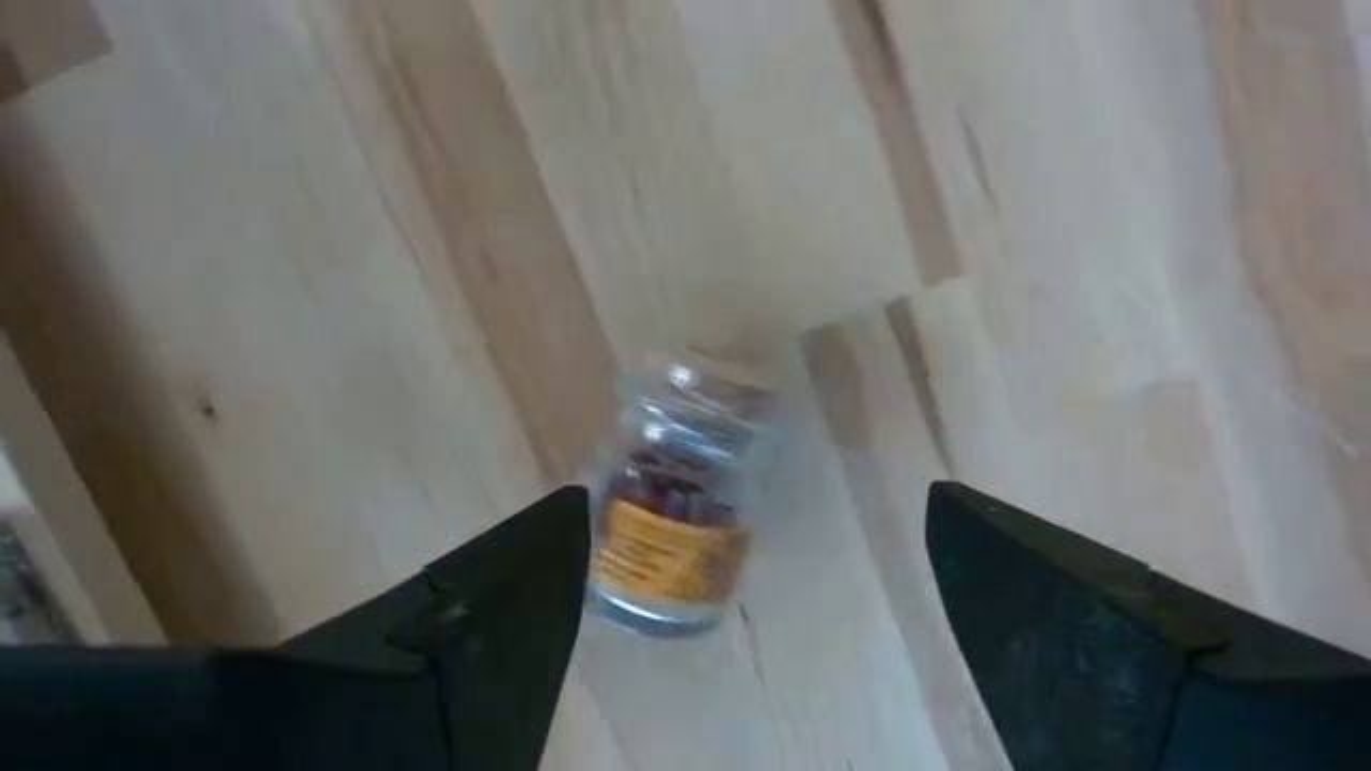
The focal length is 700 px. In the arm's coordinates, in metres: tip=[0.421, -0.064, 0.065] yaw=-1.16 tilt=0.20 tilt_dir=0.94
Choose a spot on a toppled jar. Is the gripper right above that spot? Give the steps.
Toppled jar: at (675, 497)
Where the gripper would land: (757, 438)
Offset right in the picture ≈ -0.017 m
Offset up in the picture ≈ -0.010 m
Picture right, in the arm's axes = (cos(yaw), sin(yaw)) = (cos(-1.16), sin(-1.16)) = (0.399, -0.917)
Picture up, in the arm's axes = (-sin(yaw), cos(yaw)) = (0.917, 0.399)
Move = offset right × picture right + offset up × picture up = -0.017 × (0.399, -0.917) + (-0.010) × (0.917, 0.399) = (-0.016, 0.012) m
Target = tip + move = (0.421, -0.064) + (-0.016, 0.012) = (0.405, -0.052) m
Length of the move = √((-0.016)² + 0.012²) = 0.02000 m
Lined up (within 0.02 m)? 0.02000 ≥ 0.02, so no
